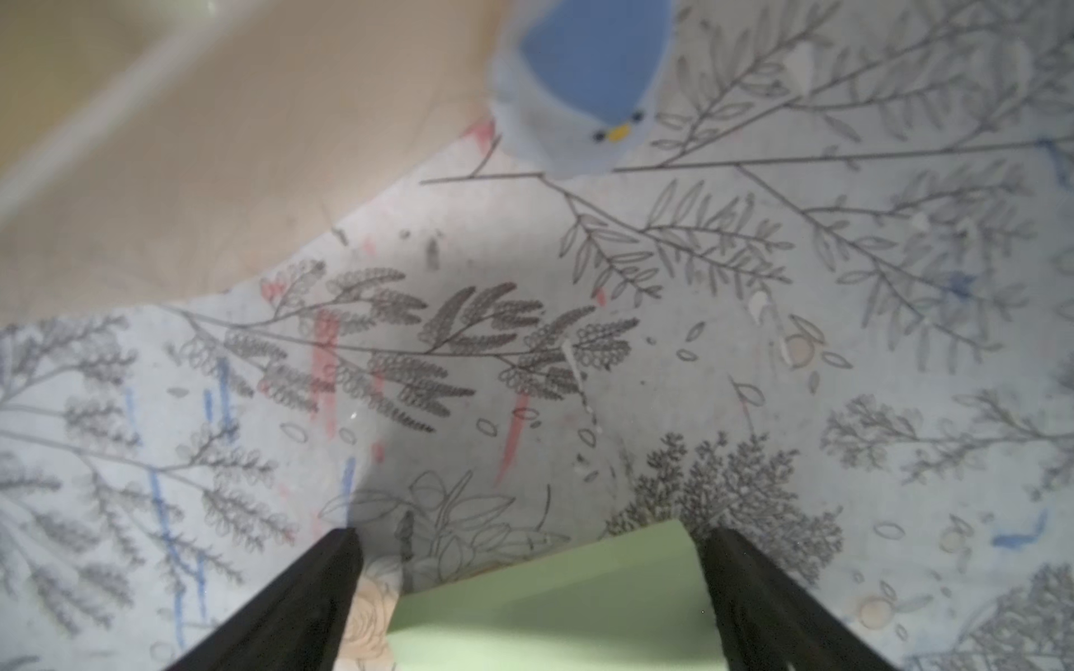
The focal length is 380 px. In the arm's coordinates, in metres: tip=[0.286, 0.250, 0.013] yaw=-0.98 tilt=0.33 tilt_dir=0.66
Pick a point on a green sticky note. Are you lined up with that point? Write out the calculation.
Green sticky note: at (606, 604)
Spot straight below the gripper: (534, 544)
Offset right in the picture ≈ 0.017 m
Offset up in the picture ≈ -0.008 m
Picture right, in the arm's axes = (cos(yaw), sin(yaw)) = (cos(-0.98), sin(-0.98)) = (0.557, -0.830)
Picture up, in the arm's axes = (-sin(yaw), cos(yaw)) = (0.830, 0.557)
Move = offset right · picture right + offset up · picture up = 0.017 · (0.557, -0.830) + (-0.008) · (0.830, 0.557) = (0.003, -0.019) m
Target = tip + move = (0.286, 0.250) + (0.003, -0.019) = (0.289, 0.231) m
Distance to move = √(0.003² + (-0.019)²) = 0.019 m
Lined up (within 0.02 m)? 0.019 < 0.02, so yes
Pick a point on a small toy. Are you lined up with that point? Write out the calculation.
Small toy: at (579, 59)
Spot straight below the gripper: (534, 544)
Offset right in the picture ≈ 0.006 m
Offset up in the picture ≈ 0.089 m
Picture right, in the arm's axes = (cos(yaw), sin(yaw)) = (cos(-0.98), sin(-0.98)) = (0.557, -0.830)
Picture up, in the arm's axes = (-sin(yaw), cos(yaw)) = (0.830, 0.557)
Move = offset right · picture right + offset up · picture up = 0.006 · (0.557, -0.830) + 0.089 · (0.830, 0.557) = (0.077, 0.045) m
Target = tip + move = (0.286, 0.250) + (0.077, 0.045) = (0.363, 0.295) m
Distance to move = √(0.077² + 0.045²) = 0.089 m
Lined up (within 0.02 m)? 0.089 ≥ 0.02, so no
